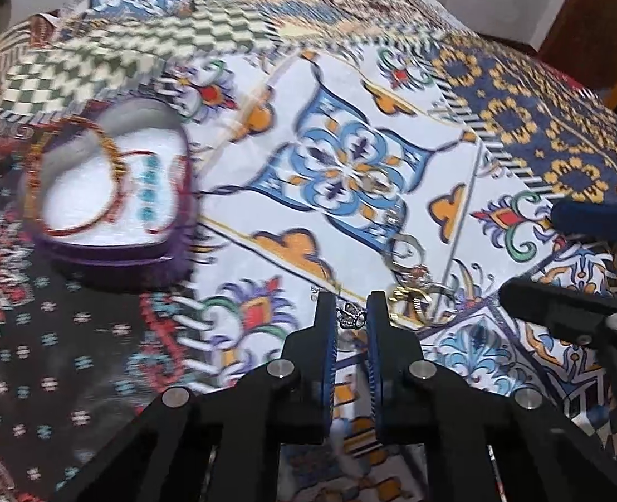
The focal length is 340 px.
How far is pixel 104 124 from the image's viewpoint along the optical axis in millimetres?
154

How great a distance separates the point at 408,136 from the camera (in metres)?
0.208

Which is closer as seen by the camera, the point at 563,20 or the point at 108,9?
the point at 108,9

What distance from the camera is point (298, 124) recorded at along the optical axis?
196 mm

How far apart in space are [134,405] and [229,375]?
43 mm

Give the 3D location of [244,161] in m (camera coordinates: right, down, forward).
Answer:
(-0.037, -0.050, 0.188)

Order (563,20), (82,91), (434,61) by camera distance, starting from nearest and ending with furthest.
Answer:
(82,91) < (434,61) < (563,20)

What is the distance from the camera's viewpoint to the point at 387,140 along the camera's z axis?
204 mm

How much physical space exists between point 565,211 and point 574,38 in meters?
2.092

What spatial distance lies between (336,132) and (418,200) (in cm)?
6.5

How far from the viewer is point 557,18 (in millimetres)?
1281

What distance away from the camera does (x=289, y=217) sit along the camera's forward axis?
0.174 metres

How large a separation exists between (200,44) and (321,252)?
0.564 feet

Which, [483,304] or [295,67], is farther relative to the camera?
[295,67]

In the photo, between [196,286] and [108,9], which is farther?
[108,9]

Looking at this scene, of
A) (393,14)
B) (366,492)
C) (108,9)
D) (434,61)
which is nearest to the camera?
(366,492)

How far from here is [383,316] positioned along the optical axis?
0.341 ft

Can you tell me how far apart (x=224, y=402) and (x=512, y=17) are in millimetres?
2344

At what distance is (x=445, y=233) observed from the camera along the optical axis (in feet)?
0.565

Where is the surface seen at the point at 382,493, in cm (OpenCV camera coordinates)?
(2.4, 9.3, 10.4)

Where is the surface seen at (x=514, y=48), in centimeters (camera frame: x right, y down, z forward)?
(132.7, -131.9, 165.3)

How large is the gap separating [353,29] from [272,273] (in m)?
0.227

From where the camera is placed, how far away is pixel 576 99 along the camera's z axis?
215mm
